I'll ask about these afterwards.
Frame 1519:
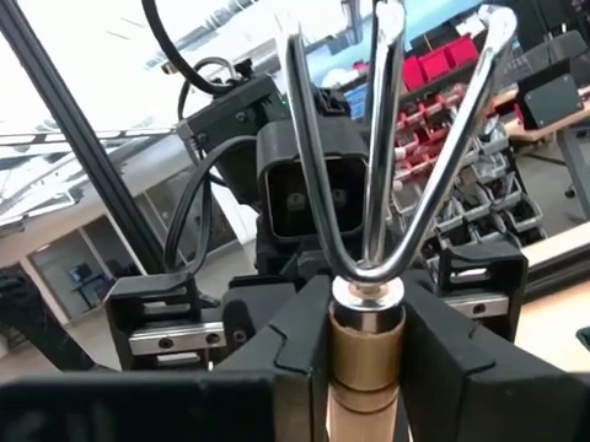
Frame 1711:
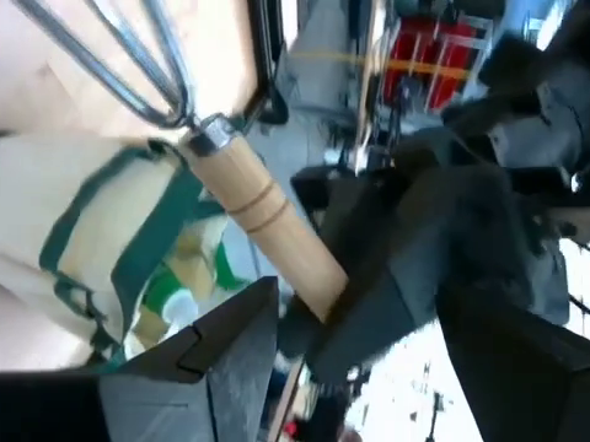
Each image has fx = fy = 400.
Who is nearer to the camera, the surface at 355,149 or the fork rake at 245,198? The fork rake at 245,198.
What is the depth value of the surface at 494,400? 7 cm.
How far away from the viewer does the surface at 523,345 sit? 7 cm.
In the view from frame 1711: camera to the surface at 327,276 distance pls 12 cm.
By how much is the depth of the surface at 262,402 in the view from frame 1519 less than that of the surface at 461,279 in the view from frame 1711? 10 cm.
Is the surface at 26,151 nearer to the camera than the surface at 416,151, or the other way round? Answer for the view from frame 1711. The surface at 416,151.
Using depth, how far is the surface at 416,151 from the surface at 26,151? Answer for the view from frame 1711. 23 cm.
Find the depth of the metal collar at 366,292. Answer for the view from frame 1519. 8 cm.
